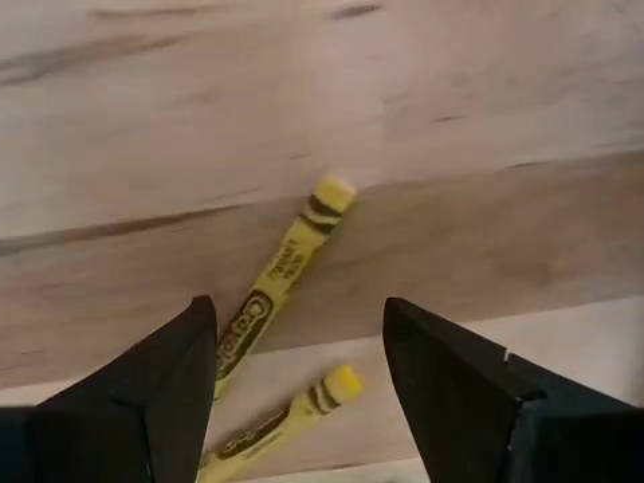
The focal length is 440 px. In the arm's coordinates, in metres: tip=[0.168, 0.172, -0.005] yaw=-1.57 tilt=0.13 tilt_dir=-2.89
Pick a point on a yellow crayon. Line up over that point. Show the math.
Yellow crayon: pixel (306, 235)
Where the gripper would land: (305, 300)
Error right in the image: about -0.001 m
Error up in the image: about 0.020 m
Image right, in the arm's axes = (cos(yaw), sin(yaw)) = (cos(-1.57), sin(-1.57)) = (0.001, -1.000)
Image up, in the arm's axes = (-sin(yaw), cos(yaw)) = (1.000, 0.001)
Move = error right * image right + error up * image up = -0.001 * (0.001, -1.000) + 0.020 * (1.000, 0.001) = (0.020, 0.001) m
Target = tip + move = (0.168, 0.172) + (0.020, 0.001) = (0.188, 0.173) m
Distance to move = sqrt(0.020^2 + 0.001^2) = 0.02002 m
Lined up before moving (within 0.02 m)? 0.02002 >= 0.02, so no
